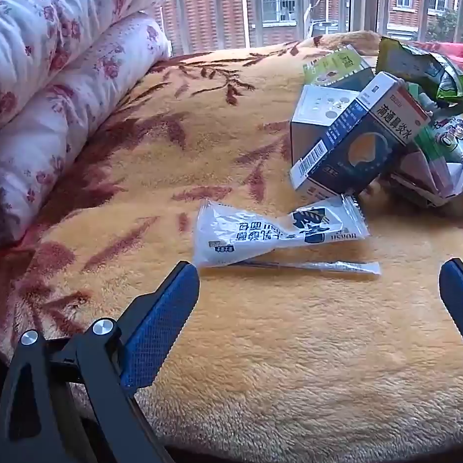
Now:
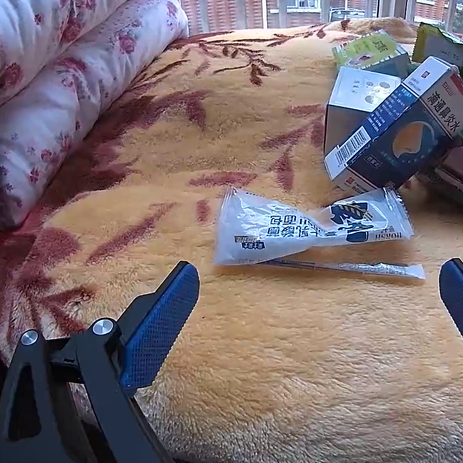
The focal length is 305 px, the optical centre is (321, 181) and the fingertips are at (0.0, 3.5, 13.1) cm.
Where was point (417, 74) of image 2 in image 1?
[368, 89]
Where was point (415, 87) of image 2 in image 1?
[365, 101]
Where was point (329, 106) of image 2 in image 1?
[292, 123]
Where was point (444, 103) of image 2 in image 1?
[394, 114]
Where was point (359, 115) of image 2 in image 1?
[319, 129]
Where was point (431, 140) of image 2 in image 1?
[385, 149]
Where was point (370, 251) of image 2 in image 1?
[329, 250]
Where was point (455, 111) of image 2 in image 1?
[405, 120]
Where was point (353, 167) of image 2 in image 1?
[314, 177]
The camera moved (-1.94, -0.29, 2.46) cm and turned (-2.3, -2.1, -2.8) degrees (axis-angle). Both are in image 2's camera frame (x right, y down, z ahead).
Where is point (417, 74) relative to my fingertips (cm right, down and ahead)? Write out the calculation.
Match in image 1: (368, 89)
Lens distortion: too large to triangulate
Depth by eye ≈ 20.0 cm
Right of the camera ≈ 6.8 cm
Down from the camera ≈ -7.6 cm
Offset = (right, down, depth) - fingertips = (6.8, -7.6, 20.0) - (0.0, 3.5, 13.1) = (6.8, -11.1, 6.9) cm
Would the fingertips close on that exact spot? no
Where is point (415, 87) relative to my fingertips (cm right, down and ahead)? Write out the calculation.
Match in image 1: (365, 101)
Lens distortion: too large to triangulate
Depth by eye ≈ 19.5 cm
Right of the camera ≈ 6.4 cm
Down from the camera ≈ -6.4 cm
Offset = (right, down, depth) - fingertips = (6.4, -6.4, 19.5) - (0.0, 3.5, 13.1) = (6.4, -9.9, 6.4) cm
Would the fingertips close on that exact spot? no
